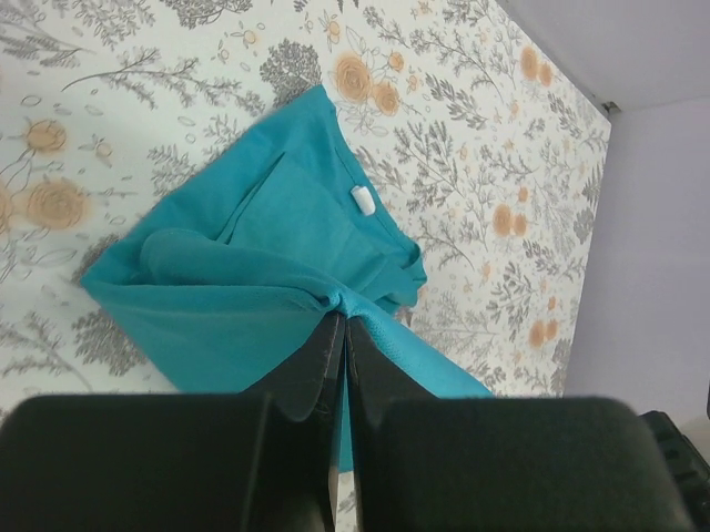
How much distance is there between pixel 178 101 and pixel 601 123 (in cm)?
65.1

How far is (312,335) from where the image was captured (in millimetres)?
118

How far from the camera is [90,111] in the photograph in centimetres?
25.9

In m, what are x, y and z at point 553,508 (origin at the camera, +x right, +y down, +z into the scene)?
(0.014, 0.016, 0.028)

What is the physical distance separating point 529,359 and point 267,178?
45.3cm

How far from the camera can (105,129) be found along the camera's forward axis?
0.869 ft

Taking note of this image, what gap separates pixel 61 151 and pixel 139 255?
73 mm

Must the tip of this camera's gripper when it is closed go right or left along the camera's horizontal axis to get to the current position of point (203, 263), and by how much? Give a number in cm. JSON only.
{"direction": "left", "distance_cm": 7.8}

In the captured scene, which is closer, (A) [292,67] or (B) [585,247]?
(A) [292,67]

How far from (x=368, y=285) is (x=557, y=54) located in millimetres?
444

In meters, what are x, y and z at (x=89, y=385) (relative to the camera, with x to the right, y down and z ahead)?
(-0.161, 0.072, 0.270)

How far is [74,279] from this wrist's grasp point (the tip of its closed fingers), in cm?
19.8

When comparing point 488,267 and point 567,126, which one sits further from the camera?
point 567,126

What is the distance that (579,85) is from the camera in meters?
0.625

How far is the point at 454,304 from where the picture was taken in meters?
0.484

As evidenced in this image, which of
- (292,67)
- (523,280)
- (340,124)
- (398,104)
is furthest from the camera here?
(523,280)

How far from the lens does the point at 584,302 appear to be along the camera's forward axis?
693 millimetres

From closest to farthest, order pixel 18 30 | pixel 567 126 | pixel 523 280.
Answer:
pixel 18 30, pixel 523 280, pixel 567 126

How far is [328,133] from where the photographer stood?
351mm

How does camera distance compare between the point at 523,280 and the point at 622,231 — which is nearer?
the point at 523,280

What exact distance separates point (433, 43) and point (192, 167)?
0.926 ft

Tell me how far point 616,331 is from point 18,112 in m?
0.744

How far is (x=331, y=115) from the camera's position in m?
0.355

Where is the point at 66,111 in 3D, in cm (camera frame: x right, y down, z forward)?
(-16.4, -9.3, 25.2)

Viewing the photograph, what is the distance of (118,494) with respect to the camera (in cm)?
2.9

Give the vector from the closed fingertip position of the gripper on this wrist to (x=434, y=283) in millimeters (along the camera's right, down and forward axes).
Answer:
(94, -4, 311)

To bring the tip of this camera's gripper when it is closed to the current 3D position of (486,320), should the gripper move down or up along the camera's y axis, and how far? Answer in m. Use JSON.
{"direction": "down", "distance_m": 0.043}
